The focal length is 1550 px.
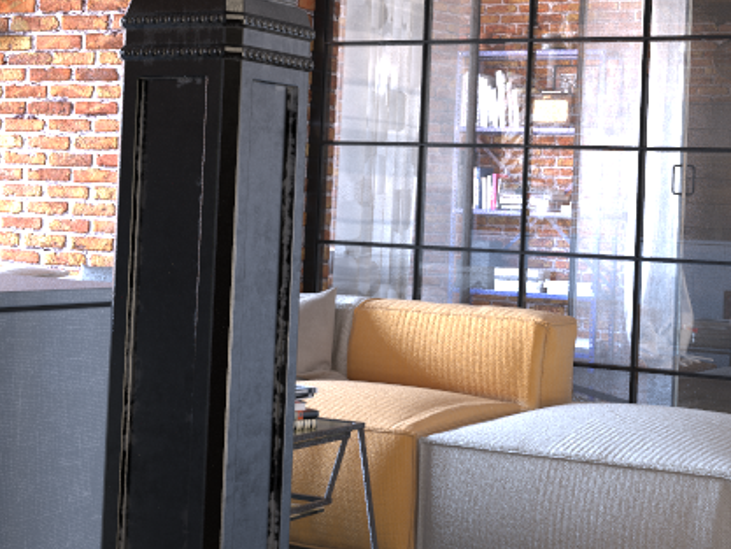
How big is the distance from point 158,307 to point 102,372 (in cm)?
34

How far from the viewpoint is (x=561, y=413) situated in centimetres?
439

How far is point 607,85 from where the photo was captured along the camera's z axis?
5294 mm

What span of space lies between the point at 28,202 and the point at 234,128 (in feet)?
16.2

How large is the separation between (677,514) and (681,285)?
150 centimetres

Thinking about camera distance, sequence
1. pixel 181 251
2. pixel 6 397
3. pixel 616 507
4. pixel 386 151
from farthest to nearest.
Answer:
pixel 386 151
pixel 616 507
pixel 6 397
pixel 181 251

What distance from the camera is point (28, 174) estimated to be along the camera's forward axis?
6.34 metres

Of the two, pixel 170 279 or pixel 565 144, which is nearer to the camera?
pixel 170 279

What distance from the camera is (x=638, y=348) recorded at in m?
5.26

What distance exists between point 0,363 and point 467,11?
4021 millimetres

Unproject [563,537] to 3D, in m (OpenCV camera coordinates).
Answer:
(0.50, 0.66, 3.96)

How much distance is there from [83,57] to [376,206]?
138cm

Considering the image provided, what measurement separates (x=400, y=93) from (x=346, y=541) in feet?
6.56

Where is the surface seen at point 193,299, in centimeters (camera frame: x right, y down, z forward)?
(-17, 2, 158)

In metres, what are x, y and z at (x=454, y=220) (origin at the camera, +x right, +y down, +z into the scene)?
(0.32, -0.20, 5.60)

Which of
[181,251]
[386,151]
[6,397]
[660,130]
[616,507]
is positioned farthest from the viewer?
[386,151]

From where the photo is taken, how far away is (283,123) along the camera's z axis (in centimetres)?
164

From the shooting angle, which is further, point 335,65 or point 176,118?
point 335,65

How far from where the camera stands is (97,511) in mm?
1915

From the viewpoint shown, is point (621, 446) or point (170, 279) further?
point (621, 446)

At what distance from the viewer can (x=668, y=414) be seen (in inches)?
171

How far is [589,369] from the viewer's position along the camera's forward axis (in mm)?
5349

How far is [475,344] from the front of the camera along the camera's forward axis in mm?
4928
